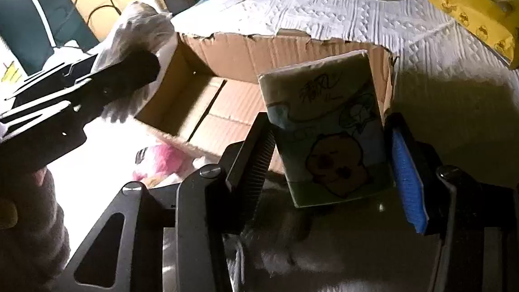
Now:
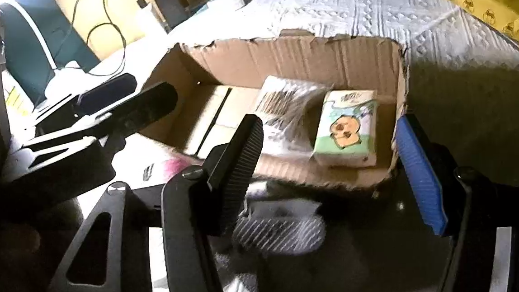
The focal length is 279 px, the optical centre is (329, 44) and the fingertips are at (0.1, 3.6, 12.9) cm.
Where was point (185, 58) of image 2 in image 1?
[183, 47]
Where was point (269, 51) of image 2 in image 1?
[265, 48]
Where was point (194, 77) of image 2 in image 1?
[191, 67]
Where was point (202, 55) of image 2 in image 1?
[201, 46]
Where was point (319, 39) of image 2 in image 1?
[315, 40]
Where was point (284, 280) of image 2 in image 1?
[265, 269]
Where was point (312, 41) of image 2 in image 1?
[307, 42]
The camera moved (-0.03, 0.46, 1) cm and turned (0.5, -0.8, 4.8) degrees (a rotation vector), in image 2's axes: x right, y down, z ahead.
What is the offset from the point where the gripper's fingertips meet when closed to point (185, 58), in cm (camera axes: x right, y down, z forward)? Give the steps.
In image 1: (183, 47)
Lens distortion: too large to triangulate
Estimated depth: about 30.7 cm
Right of the camera: about -17.5 cm
Down from the camera: about 1.6 cm
From the fingertips = (right, down, depth) - fingertips = (-17.5, 1.6, 30.7) - (0.1, 3.6, 12.9) = (-17.6, -2.0, 17.8) cm
Is that point where the fingertips would close? no
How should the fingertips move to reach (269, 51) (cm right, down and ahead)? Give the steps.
In image 1: (265, 48)
Lens distortion: small
Corrected for the turn = (265, 48) rotated by (-0.5, 0.8, -4.8) degrees = (270, 56)
Parallax in y = 56 - 51 = 5 px, too small to triangulate
Estimated depth: about 27.1 cm
Right of the camera = (x - centre x) * depth / focal length = (269 - 329) * 27.1 / 279 = -5.8 cm
Down from the camera = (y - centre y) * depth / focal length = (51 - 44) * 27.1 / 279 = 0.7 cm
From the fingertips = (right, down, depth) - fingertips = (-5.8, 0.7, 27.1) - (0.1, 3.6, 12.9) = (-5.9, -2.9, 14.2) cm
Is that point where the fingertips would close? no
